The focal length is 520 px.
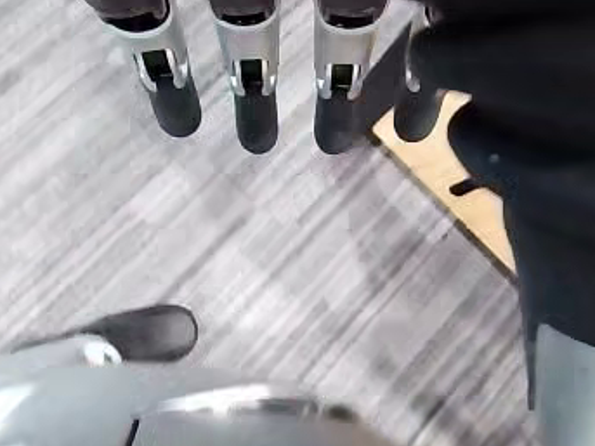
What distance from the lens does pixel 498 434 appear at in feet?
2.05

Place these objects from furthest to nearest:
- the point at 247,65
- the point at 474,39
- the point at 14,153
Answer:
the point at 14,153 > the point at 247,65 > the point at 474,39

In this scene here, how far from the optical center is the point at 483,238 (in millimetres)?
666

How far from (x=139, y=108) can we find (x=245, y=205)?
162mm

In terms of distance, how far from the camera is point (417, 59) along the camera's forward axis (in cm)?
8.1

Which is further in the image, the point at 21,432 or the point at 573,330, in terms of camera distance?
the point at 21,432

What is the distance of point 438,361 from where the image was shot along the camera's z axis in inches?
24.92

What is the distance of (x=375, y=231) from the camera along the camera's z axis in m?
0.66

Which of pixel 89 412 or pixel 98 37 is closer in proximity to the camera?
pixel 89 412

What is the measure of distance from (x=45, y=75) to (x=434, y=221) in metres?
0.49

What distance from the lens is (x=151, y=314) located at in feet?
1.83

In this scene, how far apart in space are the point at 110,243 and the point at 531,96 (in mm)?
566

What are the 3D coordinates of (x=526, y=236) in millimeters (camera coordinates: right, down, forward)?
(32, 2, 72)

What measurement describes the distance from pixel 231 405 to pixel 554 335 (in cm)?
10.9

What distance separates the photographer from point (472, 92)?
0.241ft

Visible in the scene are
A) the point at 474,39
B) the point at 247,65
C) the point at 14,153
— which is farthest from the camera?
the point at 14,153

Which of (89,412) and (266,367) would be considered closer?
(89,412)

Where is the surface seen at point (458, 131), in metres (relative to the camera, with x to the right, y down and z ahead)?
(0.026, -0.014, 0.084)

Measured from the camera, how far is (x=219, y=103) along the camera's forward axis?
0.65 m

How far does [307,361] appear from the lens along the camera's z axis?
599mm

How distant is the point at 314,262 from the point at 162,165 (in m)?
0.21

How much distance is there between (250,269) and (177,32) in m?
0.49

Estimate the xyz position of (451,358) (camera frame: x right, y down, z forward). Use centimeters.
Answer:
(19.4, 17.0, 63.8)
